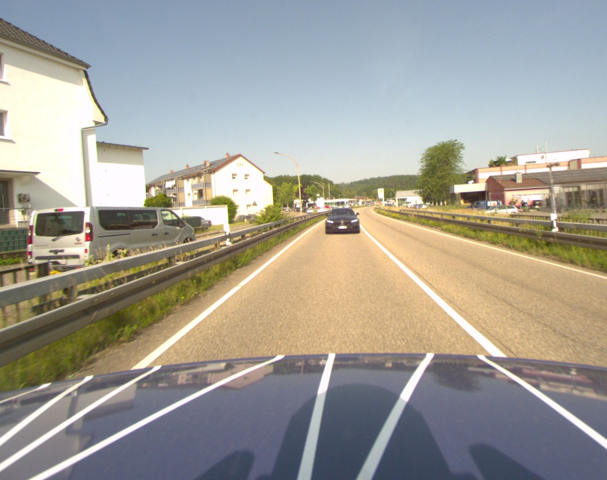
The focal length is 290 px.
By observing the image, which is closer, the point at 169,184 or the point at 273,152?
the point at 273,152

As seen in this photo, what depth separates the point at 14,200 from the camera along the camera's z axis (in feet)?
51.0

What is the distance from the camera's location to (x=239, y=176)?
49341 mm

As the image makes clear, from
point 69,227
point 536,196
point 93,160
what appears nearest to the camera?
point 69,227

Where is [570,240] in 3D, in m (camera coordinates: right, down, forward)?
(6.74, 0.04, 6.70)

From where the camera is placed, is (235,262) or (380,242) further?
(380,242)

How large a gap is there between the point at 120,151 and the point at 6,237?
1157 inches

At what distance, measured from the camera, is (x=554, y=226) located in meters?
7.01

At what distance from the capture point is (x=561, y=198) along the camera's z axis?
134ft

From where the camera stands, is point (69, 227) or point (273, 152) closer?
point (69, 227)

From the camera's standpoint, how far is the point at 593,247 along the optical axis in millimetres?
6094

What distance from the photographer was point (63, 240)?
7834 millimetres

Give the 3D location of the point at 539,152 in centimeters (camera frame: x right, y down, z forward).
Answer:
(5756, -2110, 6342)

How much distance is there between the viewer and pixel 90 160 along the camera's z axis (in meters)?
18.1

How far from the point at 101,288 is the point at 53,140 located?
1761 cm

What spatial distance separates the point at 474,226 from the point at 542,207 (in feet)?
120

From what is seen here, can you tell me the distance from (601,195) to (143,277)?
174 feet

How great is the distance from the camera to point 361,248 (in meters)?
10.9

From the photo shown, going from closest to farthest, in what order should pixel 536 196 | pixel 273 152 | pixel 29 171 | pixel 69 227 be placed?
pixel 69 227, pixel 29 171, pixel 273 152, pixel 536 196

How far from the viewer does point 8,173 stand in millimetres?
14582

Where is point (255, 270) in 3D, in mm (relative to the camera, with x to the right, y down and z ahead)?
(-1245, 790, 8232)

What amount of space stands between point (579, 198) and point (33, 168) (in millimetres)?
59740

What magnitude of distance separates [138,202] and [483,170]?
232 feet
